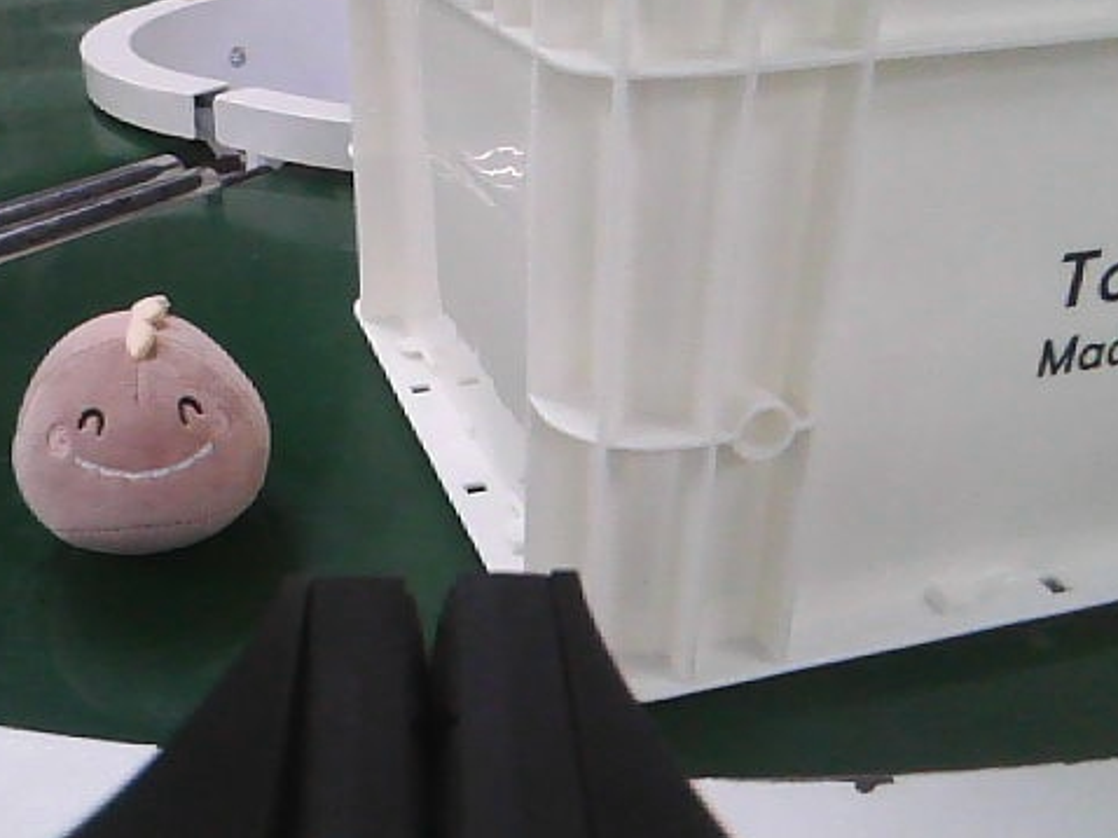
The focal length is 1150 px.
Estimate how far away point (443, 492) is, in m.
0.418
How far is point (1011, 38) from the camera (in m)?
0.264
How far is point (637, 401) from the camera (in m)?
0.285
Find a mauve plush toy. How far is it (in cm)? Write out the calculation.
Location: (141, 436)
Edges: (49, 529), (226, 351)
Apparent size = √((226 − 49)² + (529 − 351)²) = 251 px
Actual size ≈ 7.8 cm
Depth = focal length × actual size / apparent size = 1150 × 7.8 / 251 = 35.7 cm
